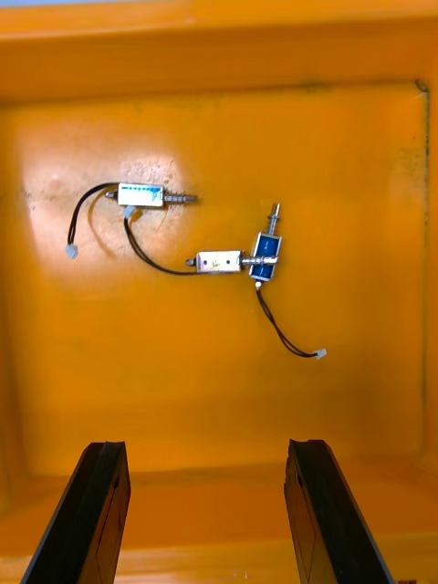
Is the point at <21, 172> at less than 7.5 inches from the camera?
No
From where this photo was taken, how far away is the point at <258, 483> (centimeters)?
It's roughly 25.0 centimeters from the lens.
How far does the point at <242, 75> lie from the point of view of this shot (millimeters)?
Looks like 223 millimeters.
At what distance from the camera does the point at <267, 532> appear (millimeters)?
Its depth is about 210 millimeters.
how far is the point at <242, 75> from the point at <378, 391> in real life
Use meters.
Somewhere around 0.237 meters.
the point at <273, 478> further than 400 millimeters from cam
No
